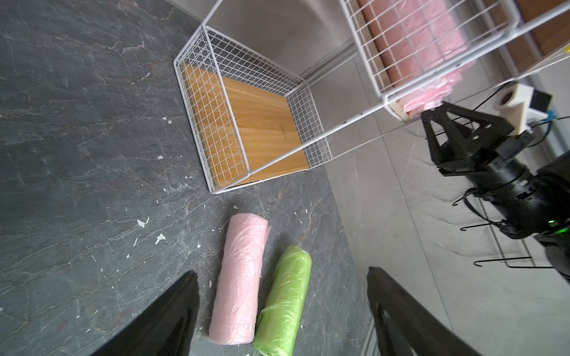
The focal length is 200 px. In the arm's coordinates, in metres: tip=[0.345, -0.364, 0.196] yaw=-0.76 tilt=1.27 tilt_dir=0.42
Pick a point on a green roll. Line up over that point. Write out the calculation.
Green roll: at (280, 316)
Going straight down, the gripper lands at: (139, 302)
Error right in the image ≈ 0.162 m
Error up in the image ≈ -0.010 m
Image right, in the arm's axes = (cos(yaw), sin(yaw)) = (cos(-0.76), sin(-0.76)) = (0.725, -0.689)
Image up, in the arm's axes = (-sin(yaw), cos(yaw)) = (0.689, 0.725)
Move = error right × image right + error up × image up = 0.162 × (0.725, -0.689) + (-0.010) × (0.689, 0.725) = (0.111, -0.119) m
Goal = tip + move = (0.345, -0.364) + (0.111, -0.119) = (0.456, -0.483) m
Distance to move = √(0.111² + (-0.119)²) = 0.163 m
Already lined up (within 0.02 m)? 0.163 ≥ 0.02, so no
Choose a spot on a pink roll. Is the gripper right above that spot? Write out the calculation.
Pink roll: at (234, 313)
Going straight down, the gripper lands at: (139, 302)
Error right in the image ≈ 0.086 m
Error up in the image ≈ -0.008 m
Image right, in the arm's axes = (cos(yaw), sin(yaw)) = (cos(-0.76), sin(-0.76)) = (0.725, -0.689)
Image up, in the arm's axes = (-sin(yaw), cos(yaw)) = (0.689, 0.725)
Move = error right × image right + error up × image up = 0.086 × (0.725, -0.689) + (-0.008) × (0.689, 0.725) = (0.057, -0.065) m
Goal = tip + move = (0.345, -0.364) + (0.057, -0.065) = (0.402, -0.429) m
Distance to move = √(0.057² + (-0.065)²) = 0.086 m
Lined up (within 0.02 m)? 0.086 ≥ 0.02, so no
